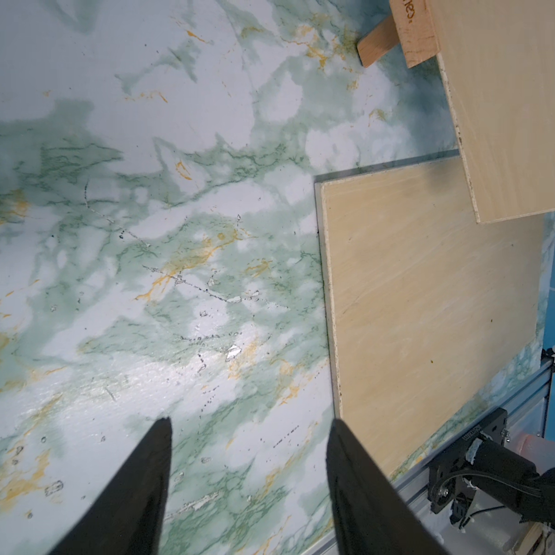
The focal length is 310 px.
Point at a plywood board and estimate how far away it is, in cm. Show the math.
Location: (430, 278)
Opposite edges: (425, 163), (447, 419)
Size in the image = √((447 − 425)² + (419 − 163)²) = 257 px
Physical size ≈ 30.1 cm
Depth = focal length × physical size / size in the image = 310 × 30.1 / 257 = 36.3 cm
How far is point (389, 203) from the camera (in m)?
0.283
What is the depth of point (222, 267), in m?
0.207
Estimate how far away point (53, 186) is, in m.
0.153
